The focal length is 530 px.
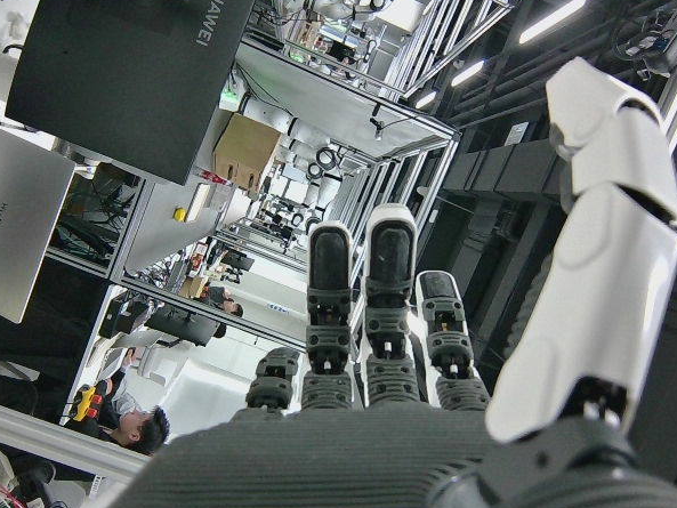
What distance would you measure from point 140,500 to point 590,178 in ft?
0.353

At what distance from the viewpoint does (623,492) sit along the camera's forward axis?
0.076 metres

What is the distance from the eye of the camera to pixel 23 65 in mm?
841

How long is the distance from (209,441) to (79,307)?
2509 millimetres

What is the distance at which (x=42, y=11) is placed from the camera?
0.833m

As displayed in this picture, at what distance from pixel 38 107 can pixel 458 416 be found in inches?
36.57

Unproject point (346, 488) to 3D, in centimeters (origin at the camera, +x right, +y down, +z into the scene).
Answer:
(0.1, 4.1, 9.2)

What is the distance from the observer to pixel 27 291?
37.50 inches

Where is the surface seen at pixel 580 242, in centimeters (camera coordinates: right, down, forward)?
(4.7, -0.2, 10.3)

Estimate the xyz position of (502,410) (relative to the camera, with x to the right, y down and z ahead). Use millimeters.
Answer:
(32, 30, 102)

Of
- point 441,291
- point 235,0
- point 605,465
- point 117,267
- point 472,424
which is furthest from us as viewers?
point 117,267

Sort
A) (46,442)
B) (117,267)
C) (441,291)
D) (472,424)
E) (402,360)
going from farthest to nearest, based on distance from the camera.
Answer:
(117,267) → (46,442) → (441,291) → (402,360) → (472,424)

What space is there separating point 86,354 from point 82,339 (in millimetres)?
68

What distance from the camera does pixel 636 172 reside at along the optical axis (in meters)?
0.104

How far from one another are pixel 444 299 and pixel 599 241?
0.446 ft

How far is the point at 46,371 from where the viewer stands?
7.761ft

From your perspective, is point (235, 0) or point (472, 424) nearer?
point (472, 424)

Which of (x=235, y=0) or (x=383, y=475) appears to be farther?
(x=235, y=0)

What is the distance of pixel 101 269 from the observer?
7.351 ft

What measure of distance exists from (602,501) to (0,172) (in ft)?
3.647

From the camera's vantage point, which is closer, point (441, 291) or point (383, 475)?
point (383, 475)

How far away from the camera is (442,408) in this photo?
0.187 meters

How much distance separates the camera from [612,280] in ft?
0.312
